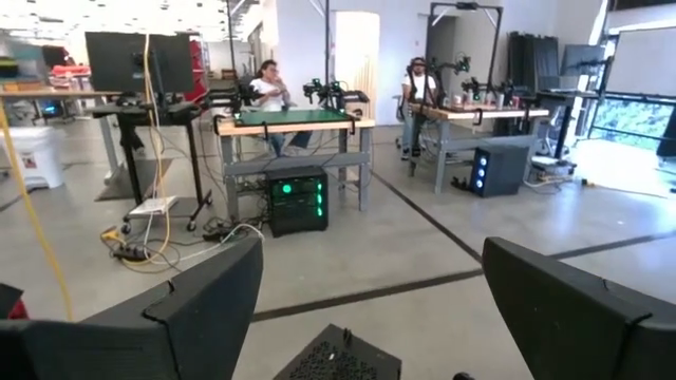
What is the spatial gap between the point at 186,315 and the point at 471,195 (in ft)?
10.20

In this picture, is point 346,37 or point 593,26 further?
point 593,26

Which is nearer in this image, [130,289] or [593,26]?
[130,289]

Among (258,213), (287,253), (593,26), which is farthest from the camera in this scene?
(593,26)

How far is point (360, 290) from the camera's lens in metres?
1.89

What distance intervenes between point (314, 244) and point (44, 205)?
7.943 ft

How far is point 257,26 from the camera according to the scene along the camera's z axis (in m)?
4.05

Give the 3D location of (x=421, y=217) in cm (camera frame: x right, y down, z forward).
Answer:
(61.4, 18.5, 261.7)

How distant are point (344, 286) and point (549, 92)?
250.2 cm

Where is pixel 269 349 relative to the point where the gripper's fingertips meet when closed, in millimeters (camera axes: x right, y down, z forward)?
(-337, 693, 1442)

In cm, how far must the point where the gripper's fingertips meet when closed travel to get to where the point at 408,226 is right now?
245.7

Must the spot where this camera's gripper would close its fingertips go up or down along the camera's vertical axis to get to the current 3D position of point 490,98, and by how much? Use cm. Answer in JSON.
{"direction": "up", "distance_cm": 82.5}

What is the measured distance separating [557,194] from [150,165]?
371.9 cm

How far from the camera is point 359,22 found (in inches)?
111.31

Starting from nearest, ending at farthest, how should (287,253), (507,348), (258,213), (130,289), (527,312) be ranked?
1. (527,312)
2. (507,348)
3. (130,289)
4. (287,253)
5. (258,213)

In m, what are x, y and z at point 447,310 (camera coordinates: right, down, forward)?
(0.539, 0.597, 1.738)

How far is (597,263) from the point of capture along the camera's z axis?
2.06m

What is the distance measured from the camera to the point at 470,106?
283.0 cm

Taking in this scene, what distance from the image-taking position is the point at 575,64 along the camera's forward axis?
10.289 ft

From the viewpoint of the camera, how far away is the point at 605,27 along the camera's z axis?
3.32 m

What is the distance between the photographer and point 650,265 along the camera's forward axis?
6.635 ft

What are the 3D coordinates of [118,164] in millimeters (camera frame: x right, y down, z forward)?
(-2274, -302, 3463)

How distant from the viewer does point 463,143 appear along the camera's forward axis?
3006 mm

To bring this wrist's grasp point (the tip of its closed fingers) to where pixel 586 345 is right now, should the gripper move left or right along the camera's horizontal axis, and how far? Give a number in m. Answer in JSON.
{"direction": "right", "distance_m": 0.039}

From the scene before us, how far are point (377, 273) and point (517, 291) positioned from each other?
1991 millimetres

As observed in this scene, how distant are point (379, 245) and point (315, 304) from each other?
0.67 m

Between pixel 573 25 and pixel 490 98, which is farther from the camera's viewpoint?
pixel 573 25
